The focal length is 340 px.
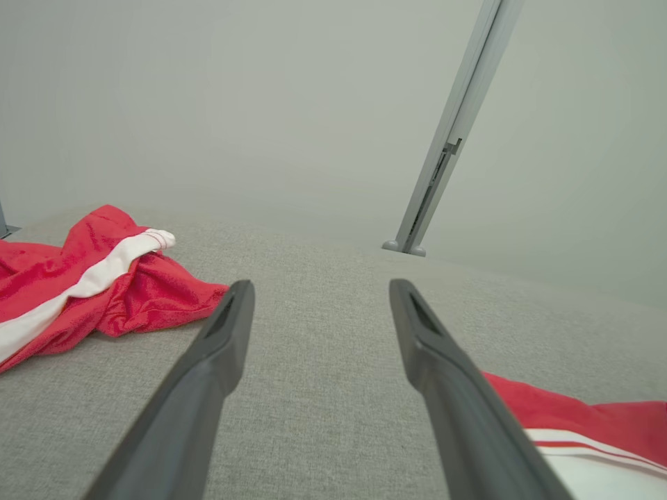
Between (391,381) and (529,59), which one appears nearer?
(391,381)

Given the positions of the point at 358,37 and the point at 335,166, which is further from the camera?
the point at 335,166

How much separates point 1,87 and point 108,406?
2.660 ft

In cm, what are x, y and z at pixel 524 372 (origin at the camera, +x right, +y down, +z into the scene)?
(16.9, 10.9, 29.6)

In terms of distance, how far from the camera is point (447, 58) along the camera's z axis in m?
0.653

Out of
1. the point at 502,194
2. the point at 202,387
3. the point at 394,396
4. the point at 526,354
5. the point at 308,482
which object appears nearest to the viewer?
the point at 202,387

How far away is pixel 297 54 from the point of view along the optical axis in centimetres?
64.1

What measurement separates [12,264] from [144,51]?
545mm

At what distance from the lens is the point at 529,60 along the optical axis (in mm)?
654

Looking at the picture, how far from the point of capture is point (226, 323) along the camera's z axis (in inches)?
3.26

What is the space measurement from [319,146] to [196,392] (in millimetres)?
700

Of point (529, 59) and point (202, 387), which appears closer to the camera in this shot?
point (202, 387)

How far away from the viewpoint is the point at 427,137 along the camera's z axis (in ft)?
2.361

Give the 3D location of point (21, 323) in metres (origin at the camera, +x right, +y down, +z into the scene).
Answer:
(-0.192, 0.045, 0.197)

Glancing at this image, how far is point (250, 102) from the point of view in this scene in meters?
0.678

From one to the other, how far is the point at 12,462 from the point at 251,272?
21.8cm

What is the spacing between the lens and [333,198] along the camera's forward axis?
77.6 cm

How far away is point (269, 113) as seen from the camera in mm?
688

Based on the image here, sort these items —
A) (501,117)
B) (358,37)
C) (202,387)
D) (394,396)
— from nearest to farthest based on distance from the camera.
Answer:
1. (202,387)
2. (394,396)
3. (358,37)
4. (501,117)

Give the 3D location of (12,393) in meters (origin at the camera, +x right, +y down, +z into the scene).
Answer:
(-0.186, 0.083, 0.182)

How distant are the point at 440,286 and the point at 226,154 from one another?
21.05 inches

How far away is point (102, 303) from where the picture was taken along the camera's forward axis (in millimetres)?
223
